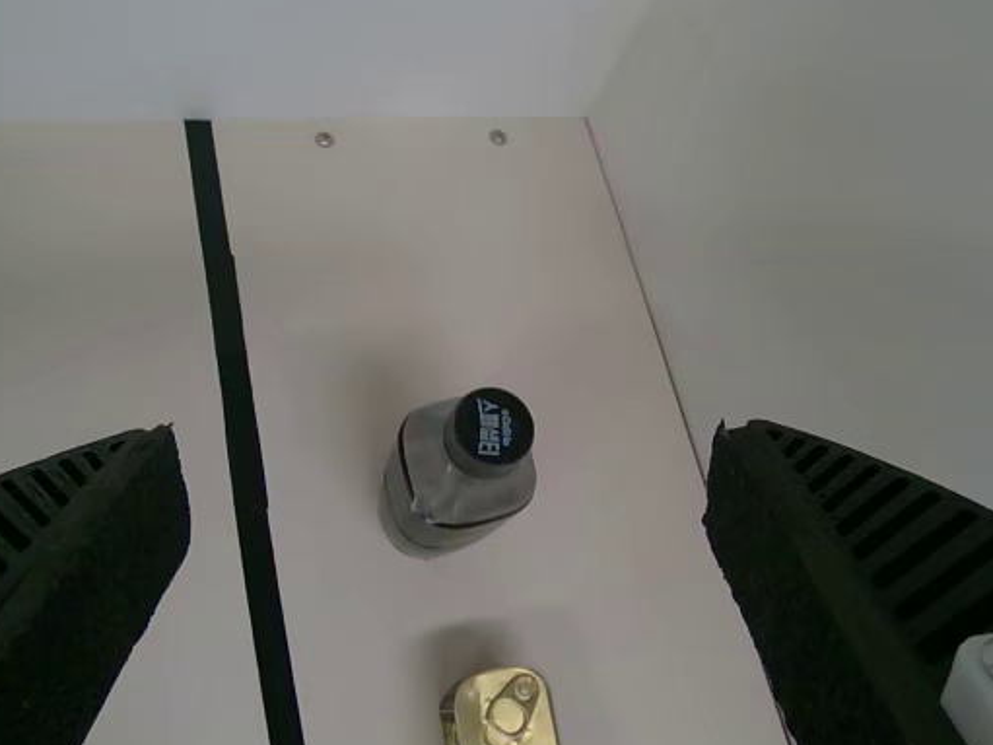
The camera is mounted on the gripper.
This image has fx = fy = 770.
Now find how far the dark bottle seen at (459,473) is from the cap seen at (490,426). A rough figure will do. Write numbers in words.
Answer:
Three centimetres.
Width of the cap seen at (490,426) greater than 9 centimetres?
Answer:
No.
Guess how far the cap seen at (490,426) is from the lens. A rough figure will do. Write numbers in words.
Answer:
Thirty-five centimetres.
